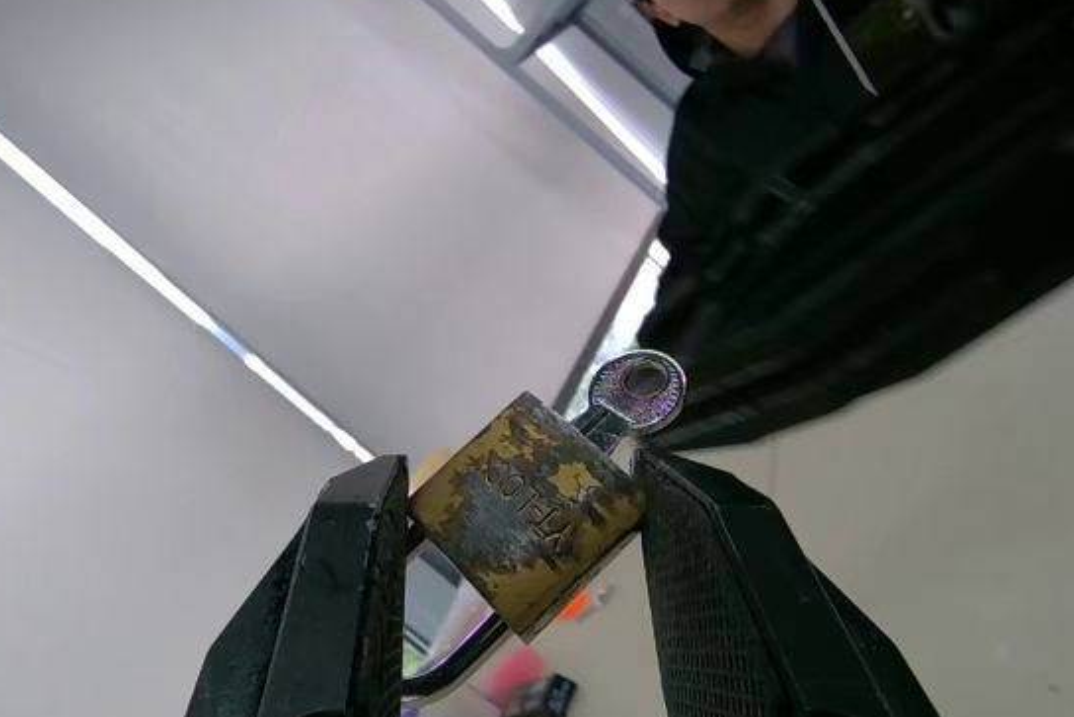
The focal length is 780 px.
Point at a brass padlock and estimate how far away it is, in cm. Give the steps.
Location: (530, 508)
Endpoints: (464, 575), (594, 445)
Apparent size = sqrt((594 - 464)**2 + (575 - 445)**2) = 184 px
Physical size ~ 2.4 cm
Distance = focal length * physical size / apparent size = 780 * 2.4 / 184 = 10.2 cm
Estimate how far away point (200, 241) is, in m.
1.006
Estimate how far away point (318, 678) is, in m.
0.062
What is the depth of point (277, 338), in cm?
100.7
